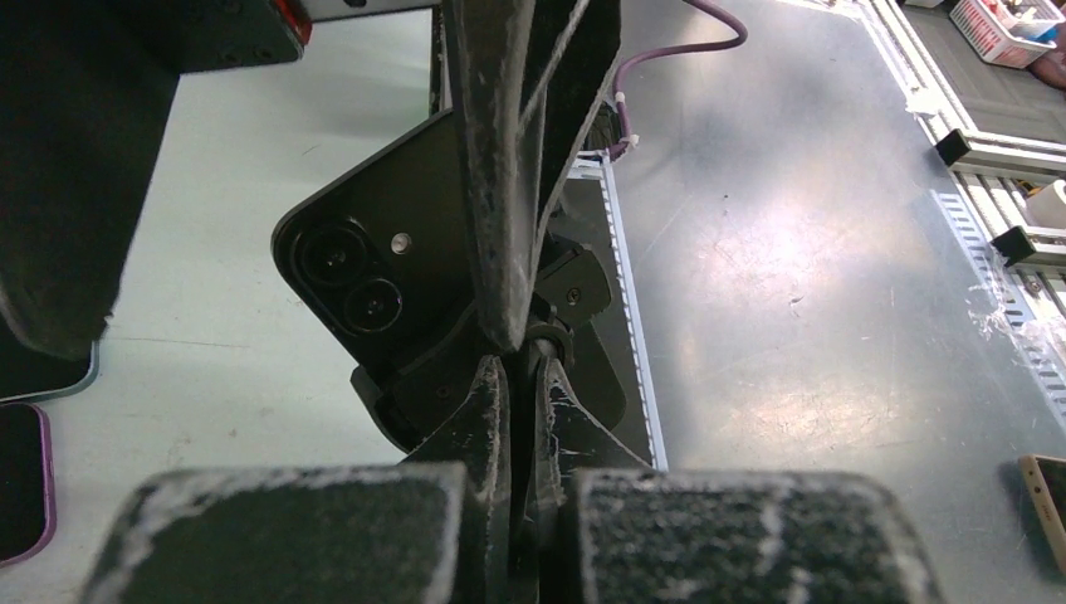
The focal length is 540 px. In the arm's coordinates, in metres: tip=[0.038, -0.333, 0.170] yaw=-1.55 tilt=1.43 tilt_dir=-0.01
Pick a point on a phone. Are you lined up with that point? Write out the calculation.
Phone: pixel (28, 491)
Where the gripper would land if it went straight down: (461, 491)
Gap right in the picture ≈ -0.189 m
Gap up in the picture ≈ -0.010 m
Picture right, in the arm's axes = (cos(yaw), sin(yaw)) = (cos(-1.55), sin(-1.55)) = (0.021, -1.000)
Picture up, in the arm's axes = (-sin(yaw), cos(yaw)) = (1.000, 0.021)
Move = gap right × picture right + gap up × picture up = -0.189 × (0.021, -1.000) + (-0.010) × (1.000, 0.021) = (-0.014, 0.189) m
Target = tip + move = (0.038, -0.333) + (-0.014, 0.189) = (0.024, -0.144) m
Length of the move = √((-0.014)² + 0.189²) = 0.190 m
Lined up (within 0.02 m)? 0.190 ≥ 0.02, so no
